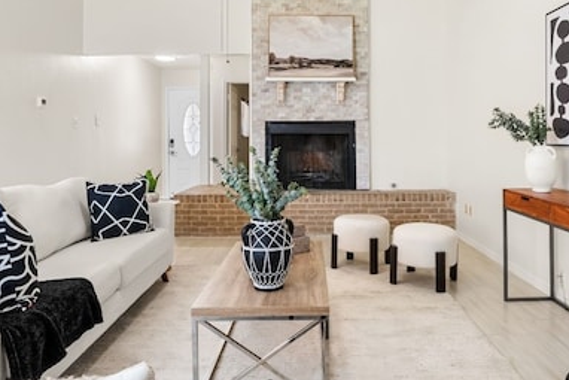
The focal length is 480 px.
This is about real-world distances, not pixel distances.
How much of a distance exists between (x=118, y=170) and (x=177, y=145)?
159 cm

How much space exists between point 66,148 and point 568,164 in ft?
16.8

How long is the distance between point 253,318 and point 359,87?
4.22m

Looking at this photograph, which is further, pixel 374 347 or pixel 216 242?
pixel 216 242

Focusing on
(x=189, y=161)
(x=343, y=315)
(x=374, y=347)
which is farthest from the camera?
(x=189, y=161)

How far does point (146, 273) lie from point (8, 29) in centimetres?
293

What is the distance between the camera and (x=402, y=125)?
5.84 m

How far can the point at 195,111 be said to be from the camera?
27.4 ft

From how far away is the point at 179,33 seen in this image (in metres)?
5.94

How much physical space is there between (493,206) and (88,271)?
3450mm

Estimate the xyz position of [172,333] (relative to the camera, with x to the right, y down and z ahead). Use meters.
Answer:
(-0.66, 0.84, 2.98)

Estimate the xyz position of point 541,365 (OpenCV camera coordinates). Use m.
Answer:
(1.30, 0.88, 2.46)

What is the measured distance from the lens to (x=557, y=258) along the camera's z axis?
10.9ft

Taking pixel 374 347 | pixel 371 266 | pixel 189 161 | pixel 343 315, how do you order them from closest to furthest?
pixel 374 347
pixel 343 315
pixel 371 266
pixel 189 161

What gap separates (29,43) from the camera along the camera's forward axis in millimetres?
4923

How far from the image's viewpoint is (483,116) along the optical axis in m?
4.58

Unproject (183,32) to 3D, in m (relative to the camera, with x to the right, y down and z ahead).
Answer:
(-1.25, -1.98, 5.93)

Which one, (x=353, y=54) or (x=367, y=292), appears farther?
(x=353, y=54)

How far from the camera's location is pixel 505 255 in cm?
337

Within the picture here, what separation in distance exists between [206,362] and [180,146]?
610cm

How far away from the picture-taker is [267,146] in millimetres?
5927

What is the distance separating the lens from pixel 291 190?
2528mm

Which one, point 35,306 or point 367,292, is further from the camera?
point 367,292
